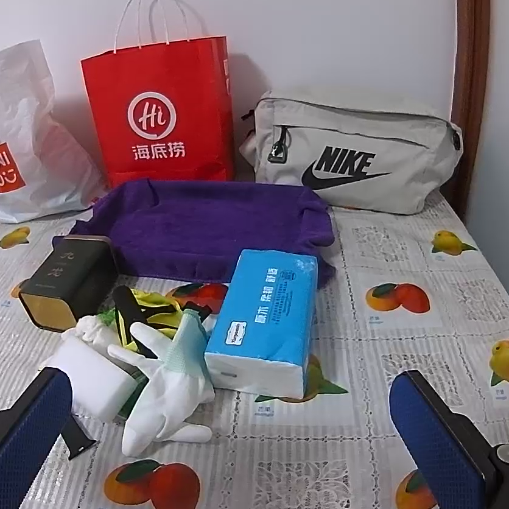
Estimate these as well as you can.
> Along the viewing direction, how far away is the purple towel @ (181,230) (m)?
0.579
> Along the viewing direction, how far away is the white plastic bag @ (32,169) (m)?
0.562
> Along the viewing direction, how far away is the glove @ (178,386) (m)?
0.307
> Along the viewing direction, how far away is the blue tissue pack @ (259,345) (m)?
0.323
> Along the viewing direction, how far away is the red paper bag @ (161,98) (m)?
0.562
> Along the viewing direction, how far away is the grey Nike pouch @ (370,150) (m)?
0.550
